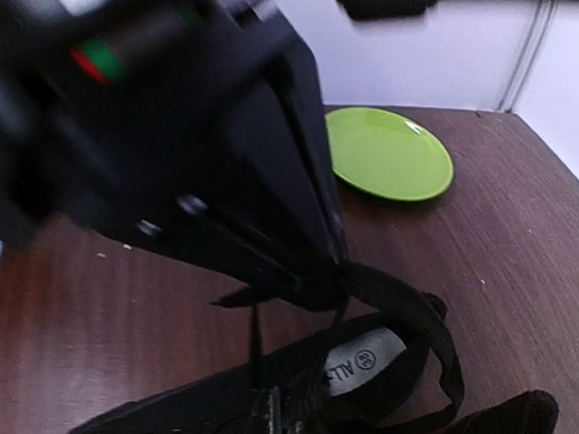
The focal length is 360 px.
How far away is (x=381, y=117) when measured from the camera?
408mm

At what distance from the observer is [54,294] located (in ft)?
0.749

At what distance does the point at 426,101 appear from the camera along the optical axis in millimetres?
542

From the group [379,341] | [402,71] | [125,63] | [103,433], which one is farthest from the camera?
[402,71]

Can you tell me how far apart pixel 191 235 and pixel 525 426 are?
0.182 m

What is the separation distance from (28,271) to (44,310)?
0.140ft

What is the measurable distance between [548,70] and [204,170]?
64.8 centimetres

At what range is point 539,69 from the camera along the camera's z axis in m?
0.485

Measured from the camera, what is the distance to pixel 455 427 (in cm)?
18.9

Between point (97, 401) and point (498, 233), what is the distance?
37.0cm

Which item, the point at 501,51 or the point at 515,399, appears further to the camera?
the point at 501,51

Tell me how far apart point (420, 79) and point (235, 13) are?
522 mm

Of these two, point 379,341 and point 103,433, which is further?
point 379,341

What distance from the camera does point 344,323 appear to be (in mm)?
220

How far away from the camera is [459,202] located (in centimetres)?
34.4

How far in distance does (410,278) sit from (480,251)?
86 mm

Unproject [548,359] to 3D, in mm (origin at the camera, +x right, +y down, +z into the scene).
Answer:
(215, 118, 230)

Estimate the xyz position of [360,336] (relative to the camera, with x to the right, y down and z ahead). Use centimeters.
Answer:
(4.4, 7.4, 21.3)

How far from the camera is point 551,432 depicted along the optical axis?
0.132 metres

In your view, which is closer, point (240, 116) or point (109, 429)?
point (240, 116)

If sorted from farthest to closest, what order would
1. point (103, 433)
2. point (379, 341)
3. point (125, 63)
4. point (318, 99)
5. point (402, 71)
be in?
1. point (402, 71)
2. point (379, 341)
3. point (103, 433)
4. point (318, 99)
5. point (125, 63)

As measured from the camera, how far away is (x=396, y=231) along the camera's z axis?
0.308 m

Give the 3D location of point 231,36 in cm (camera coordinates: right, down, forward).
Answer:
(-1.1, -3.5, 6.3)
